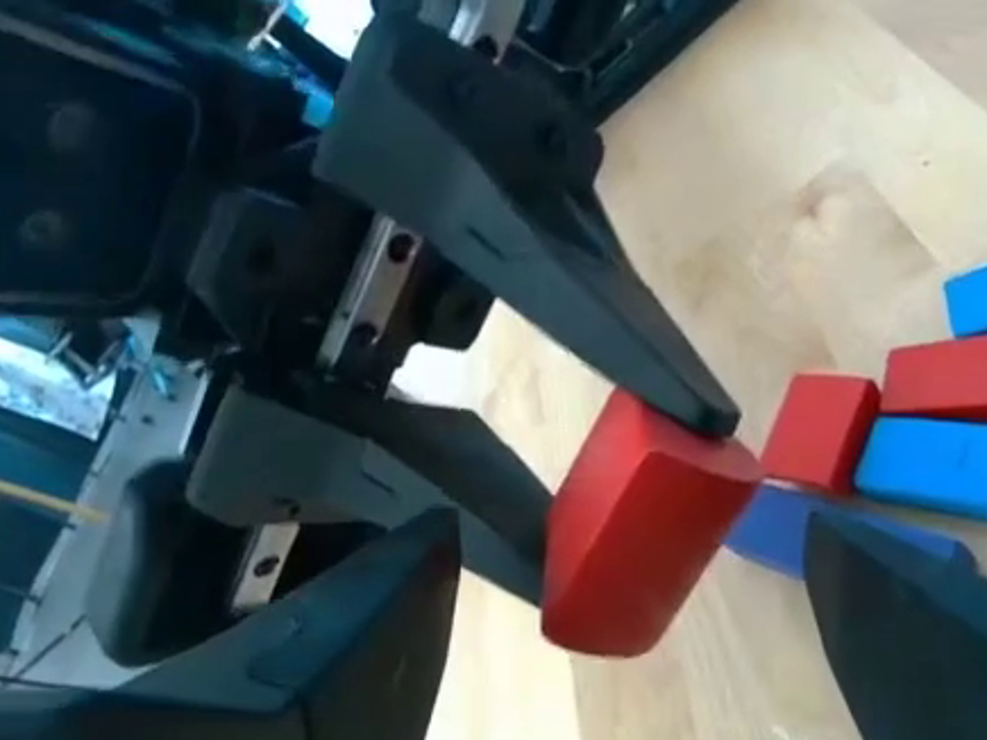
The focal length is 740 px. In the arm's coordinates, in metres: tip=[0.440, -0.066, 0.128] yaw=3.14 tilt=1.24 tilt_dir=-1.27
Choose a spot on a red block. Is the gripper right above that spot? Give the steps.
Red block: at (643, 520)
Spot straight below the gripper: (643, 543)
Gap right in the image ≈ 0.009 m
Gap up in the image ≈ -0.007 m, after correcting for the viewing angle (in raw pixels, the point is above the landing spot)
Image right, in the arm's axes = (cos(yaw), sin(yaw)) = (cos(3.14), sin(3.14)) = (-1.000, 0.002)
Image up, in the arm's axes = (-sin(yaw), cos(yaw)) = (-0.002, -1.000)
Move = gap right × image right + gap up × image up = 0.009 × (-1.000, 0.002) + (-0.007) × (-0.002, -1.000) = (-0.009, 0.007) m
New position = tip + move = (0.440, -0.066) + (-0.009, 0.007) = (0.431, -0.059) m
Length of the move = √((-0.009)² + 0.007²) = 0.011 m
Lined up (within 0.02 m)? 0.011 < 0.02, so yes
